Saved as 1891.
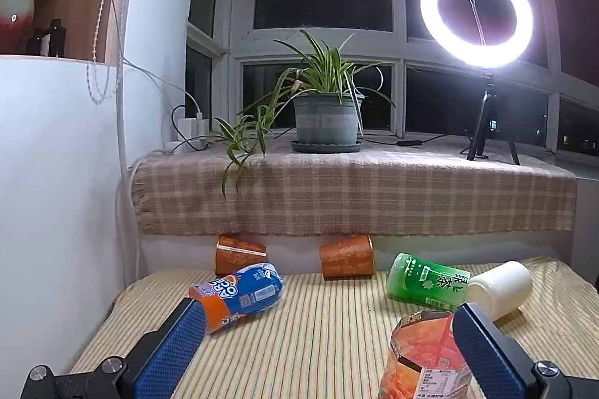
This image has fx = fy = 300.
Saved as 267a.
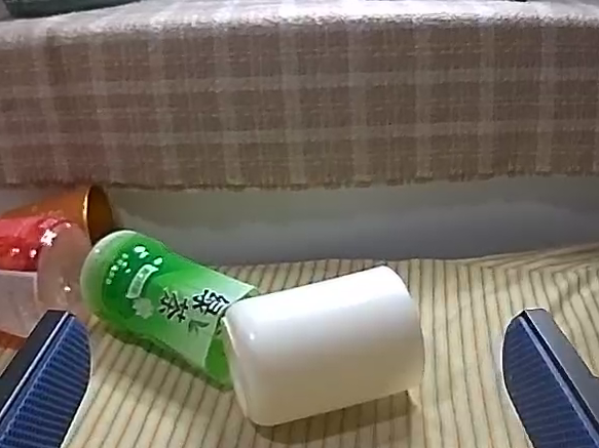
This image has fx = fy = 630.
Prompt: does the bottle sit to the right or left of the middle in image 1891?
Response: right

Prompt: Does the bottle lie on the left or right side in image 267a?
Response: left

